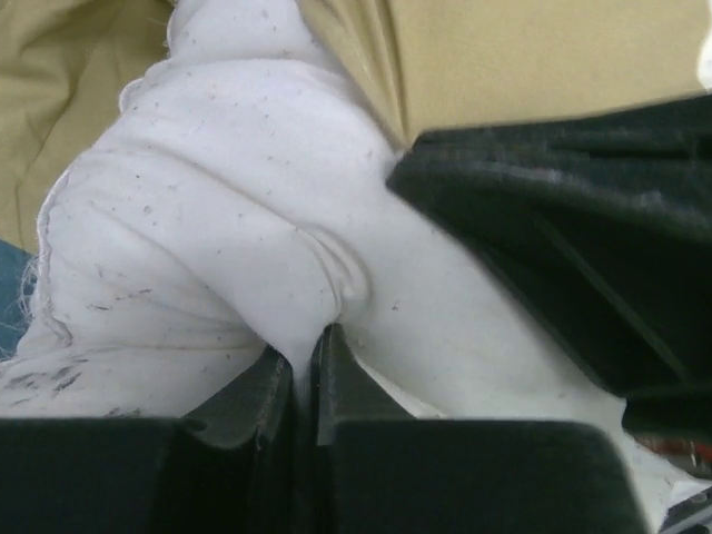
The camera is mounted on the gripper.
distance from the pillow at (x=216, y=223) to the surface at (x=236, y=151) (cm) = 2.1
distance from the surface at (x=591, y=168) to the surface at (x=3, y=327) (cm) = 24.2
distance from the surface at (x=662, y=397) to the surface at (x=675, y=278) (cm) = 3.0
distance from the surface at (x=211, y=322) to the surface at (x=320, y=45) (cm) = 8.4
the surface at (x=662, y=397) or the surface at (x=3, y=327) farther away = surface at (x=3, y=327)
